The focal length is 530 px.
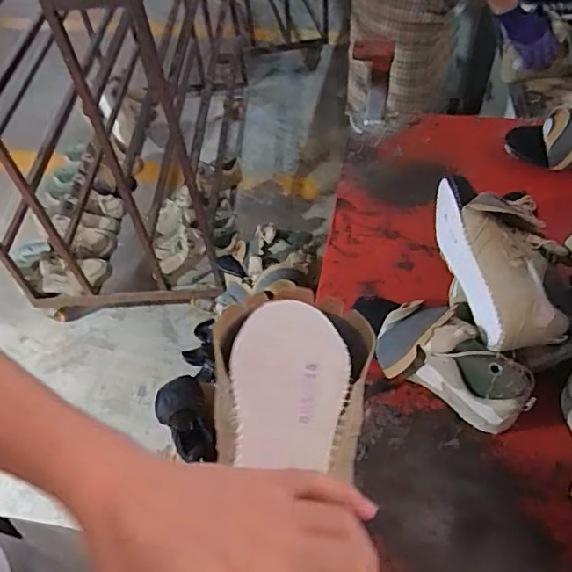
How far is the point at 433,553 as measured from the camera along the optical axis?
0.611 metres

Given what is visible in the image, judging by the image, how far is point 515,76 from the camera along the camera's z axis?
1.445 metres

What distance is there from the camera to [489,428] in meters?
0.674

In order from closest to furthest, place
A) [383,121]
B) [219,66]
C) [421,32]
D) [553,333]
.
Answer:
[553,333], [383,121], [421,32], [219,66]

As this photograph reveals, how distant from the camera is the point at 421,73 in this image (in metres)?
1.510

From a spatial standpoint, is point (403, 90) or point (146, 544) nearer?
point (146, 544)

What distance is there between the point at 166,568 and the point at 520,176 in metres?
0.967

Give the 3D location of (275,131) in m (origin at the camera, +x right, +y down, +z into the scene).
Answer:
(-0.045, -0.694, 2.440)

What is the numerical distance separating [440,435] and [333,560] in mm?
484

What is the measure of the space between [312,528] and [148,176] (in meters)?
2.151

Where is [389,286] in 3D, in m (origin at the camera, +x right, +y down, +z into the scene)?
(0.172, 0.002, 0.879)

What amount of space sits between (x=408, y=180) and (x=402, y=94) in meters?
0.662

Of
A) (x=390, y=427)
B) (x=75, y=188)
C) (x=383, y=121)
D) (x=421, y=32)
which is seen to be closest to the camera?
(x=390, y=427)

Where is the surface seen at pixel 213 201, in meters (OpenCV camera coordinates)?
(-0.248, -0.287, 1.854)

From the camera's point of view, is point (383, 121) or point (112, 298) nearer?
point (383, 121)

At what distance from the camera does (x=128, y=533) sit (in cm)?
24.9

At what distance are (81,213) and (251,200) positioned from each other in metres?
0.628

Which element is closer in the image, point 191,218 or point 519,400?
point 519,400

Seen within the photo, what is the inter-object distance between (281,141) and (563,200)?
5.316ft

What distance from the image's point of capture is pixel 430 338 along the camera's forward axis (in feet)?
2.173

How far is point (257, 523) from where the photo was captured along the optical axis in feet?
0.875

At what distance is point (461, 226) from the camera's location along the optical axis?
676mm

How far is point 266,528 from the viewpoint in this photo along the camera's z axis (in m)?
0.266
